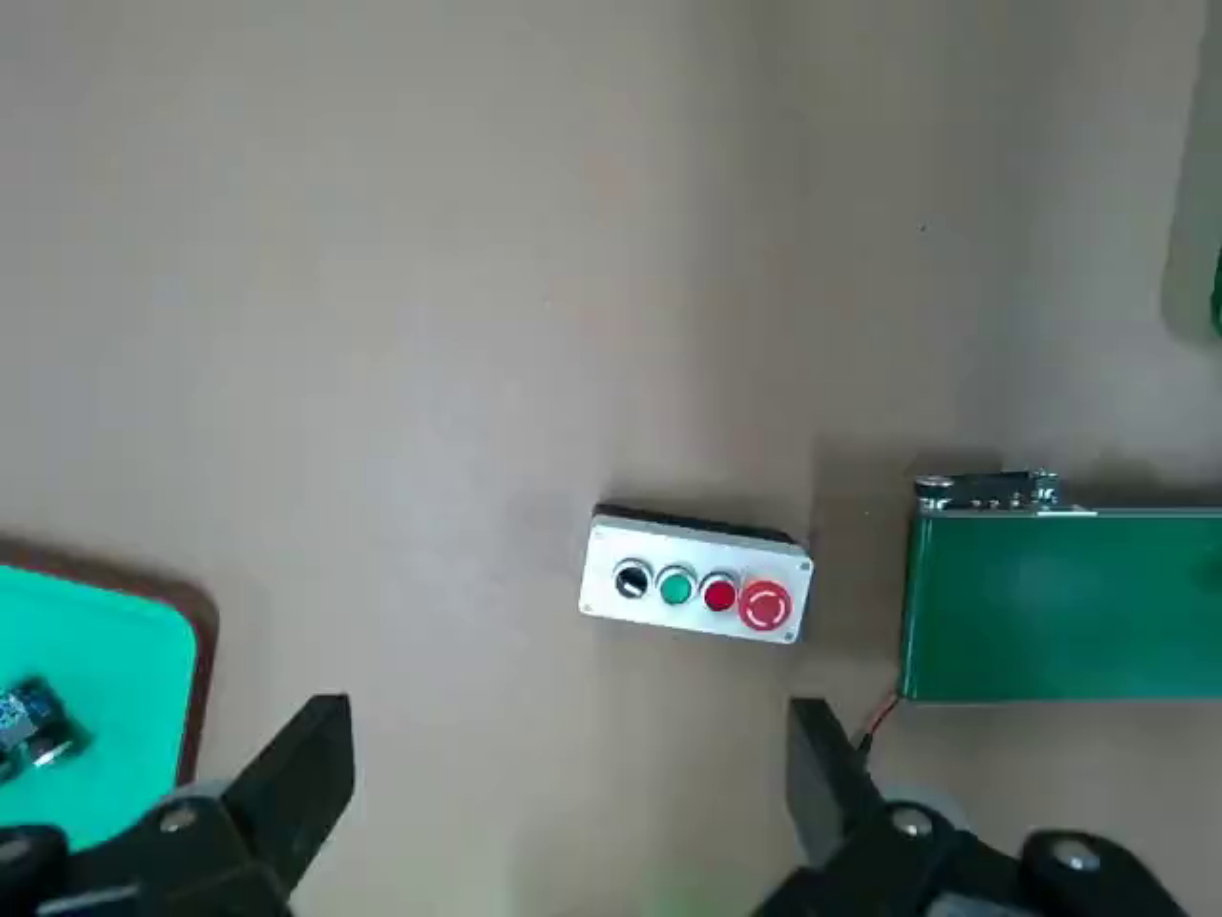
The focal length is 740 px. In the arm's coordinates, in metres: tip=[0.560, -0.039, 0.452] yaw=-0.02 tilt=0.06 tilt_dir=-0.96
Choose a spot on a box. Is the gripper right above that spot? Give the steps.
Box: pixel (695, 583)
Where the gripper would land: (593, 434)
Gap right in the image ≈ 0.076 m
Gap up in the image ≈ -0.103 m
Image right, in the arm's axes = (cos(yaw), sin(yaw)) = (cos(-0.02), sin(-0.02)) = (1.000, -0.020)
Image up, in the arm's axes = (-sin(yaw), cos(yaw)) = (0.020, 1.000)
Move = gap right × image right + gap up × image up = 0.076 × (1.000, -0.020) + (-0.103) × (0.020, 1.000) = (0.074, -0.105) m
Goal = tip + move = (0.560, -0.039) + (0.074, -0.105) = (0.634, -0.144) m
Distance to move = √(0.074² + (-0.105)²) = 0.128 m
Lined up (within 0.02 m)? 0.128 ≥ 0.02, so no
